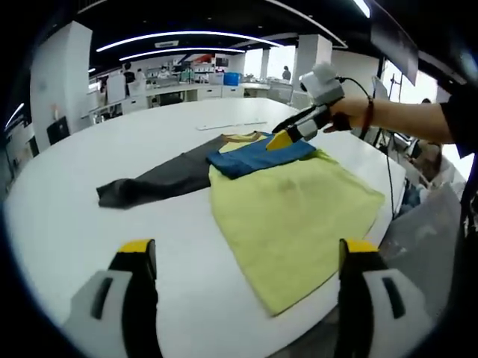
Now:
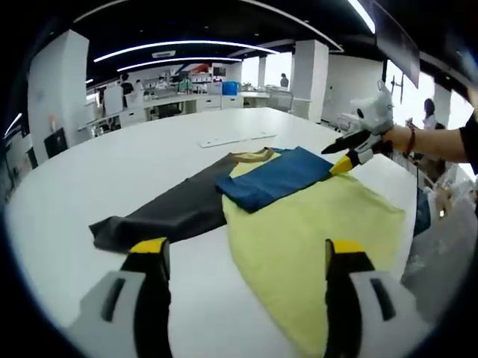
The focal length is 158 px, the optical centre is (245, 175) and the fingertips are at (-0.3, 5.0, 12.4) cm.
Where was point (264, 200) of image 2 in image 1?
[244, 170]
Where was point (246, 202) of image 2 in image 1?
[229, 170]
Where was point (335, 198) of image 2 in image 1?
[314, 176]
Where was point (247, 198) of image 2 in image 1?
[231, 167]
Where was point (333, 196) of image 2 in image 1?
[312, 174]
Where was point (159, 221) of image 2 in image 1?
[155, 182]
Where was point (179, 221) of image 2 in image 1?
[172, 182]
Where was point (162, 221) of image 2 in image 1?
[158, 183]
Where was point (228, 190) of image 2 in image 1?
[216, 161]
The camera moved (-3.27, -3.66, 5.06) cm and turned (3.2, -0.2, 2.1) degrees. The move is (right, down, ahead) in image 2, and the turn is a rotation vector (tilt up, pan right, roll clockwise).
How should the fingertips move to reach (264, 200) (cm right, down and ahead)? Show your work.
In image 1: (244, 170)
Lens distortion: small
With the camera's turn undone = (244, 170) rotated by (-3.2, 0.2, -2.1) degrees = (245, 179)
Parallax in y = 179 - 200 = -21 px
Pixels from centre = 179 - 175 = 4 px
Depth = (focal length × move down - pixels from centre × move ahead) / parallax = (158 × (-3.66) - 4 × 5.06) / (-21) = (-578.28 - 20.24) / (-21) = -598.52 / (-21) = 28.5 cm
Right of the camera = (x - centre x) × depth / focal length = (264 - 245) × 28.5 / 158 = 3.4 cm
Down from the camera = (y - centre y) × depth / focal length = (200 - 175) × 28.5 / 158 = 4.5 cm
From the fingertips = (right, down, depth) - fingertips = (3.4, 4.5, 28.5) - (-0.3, 5.0, 12.4) = (3.7, -0.5, 16.1) cm
Is that point where the fingertips would close? no
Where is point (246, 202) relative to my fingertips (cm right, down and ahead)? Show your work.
In image 1: (229, 170)
Lens distortion: small
With the camera's turn undone = (229, 170) rotated by (-3.2, 0.2, -2.1) degrees = (230, 179)
Parallax in y = 179 - 202 = -23 px
Pixels from centre = 179 - 175 = 4 px
Depth = (focal length × move down - pixels from centre × move ahead) / parallax = (158 × (-3.66) - 4 × 5.06) / (-23) = (-578.28 - 20.24) / (-23) = -598.52 / (-23) = 26.0 cm
Right of the camera ≈ 0.0 cm
Down from the camera ≈ 4.4 cm
From the fingertips = (right, down, depth) - fingertips = (0.0, 4.4, 26.0) - (-0.3, 5.0, 12.4) = (0.3, -0.6, 13.6) cm
Is that point where the fingertips would close? no
